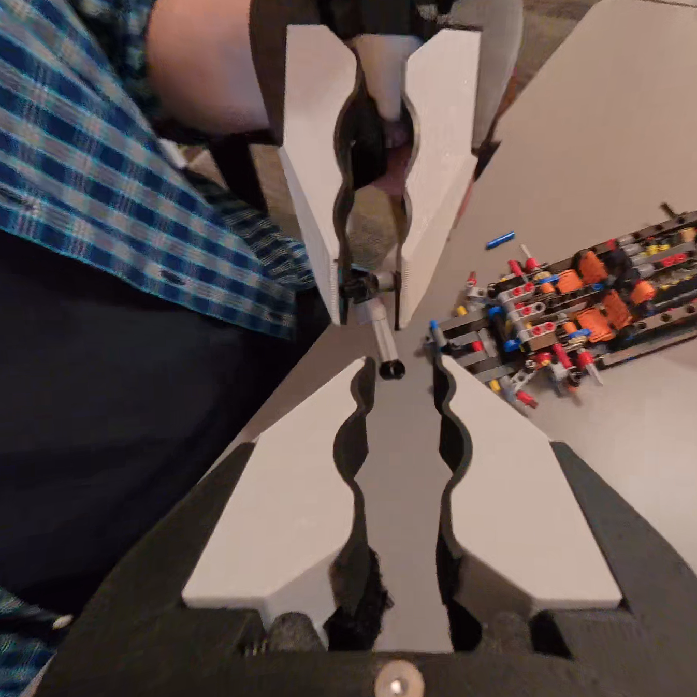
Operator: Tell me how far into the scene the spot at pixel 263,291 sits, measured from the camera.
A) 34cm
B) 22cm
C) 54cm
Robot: A
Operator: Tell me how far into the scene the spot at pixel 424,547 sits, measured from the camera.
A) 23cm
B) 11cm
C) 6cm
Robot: A
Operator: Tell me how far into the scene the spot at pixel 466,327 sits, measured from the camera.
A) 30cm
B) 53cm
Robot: A
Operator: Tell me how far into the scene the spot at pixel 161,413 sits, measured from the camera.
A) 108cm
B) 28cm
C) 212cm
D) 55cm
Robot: B
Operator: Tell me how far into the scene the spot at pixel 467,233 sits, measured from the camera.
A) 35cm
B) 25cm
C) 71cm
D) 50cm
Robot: A
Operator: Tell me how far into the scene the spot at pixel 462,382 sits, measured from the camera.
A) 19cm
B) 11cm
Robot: B
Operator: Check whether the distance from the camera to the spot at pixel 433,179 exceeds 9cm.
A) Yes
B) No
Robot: A
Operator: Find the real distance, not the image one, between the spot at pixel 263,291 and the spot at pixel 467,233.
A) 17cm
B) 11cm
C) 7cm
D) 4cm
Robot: A
